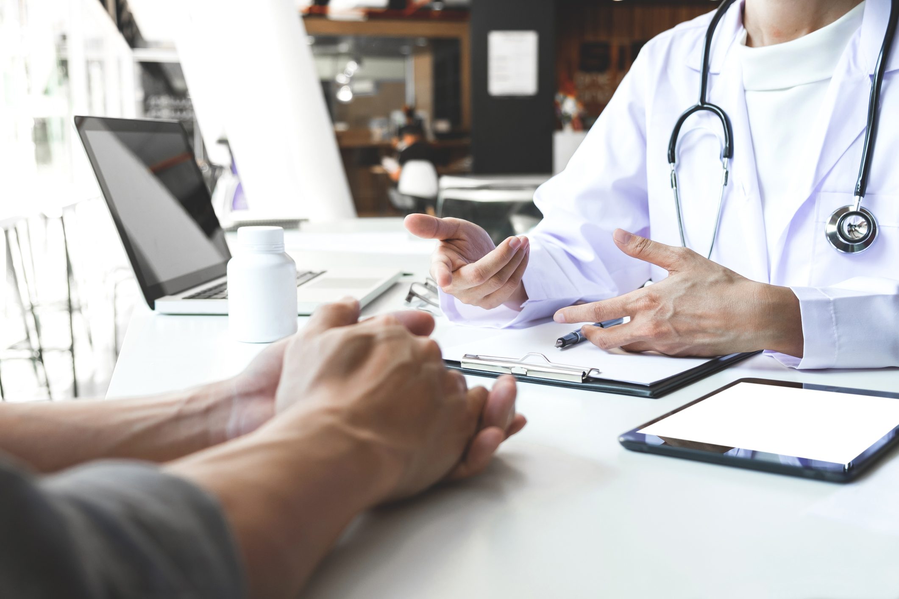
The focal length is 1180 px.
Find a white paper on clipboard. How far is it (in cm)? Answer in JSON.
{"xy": [570, 355], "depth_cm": 101.4}
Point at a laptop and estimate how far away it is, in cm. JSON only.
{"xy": [185, 222], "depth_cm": 138.0}
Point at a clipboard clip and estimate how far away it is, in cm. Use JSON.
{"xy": [529, 367], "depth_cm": 94.4}
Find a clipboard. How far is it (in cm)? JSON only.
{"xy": [582, 373], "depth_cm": 92.6}
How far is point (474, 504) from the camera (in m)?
0.723
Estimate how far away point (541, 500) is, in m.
0.728
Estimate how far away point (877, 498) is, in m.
0.729
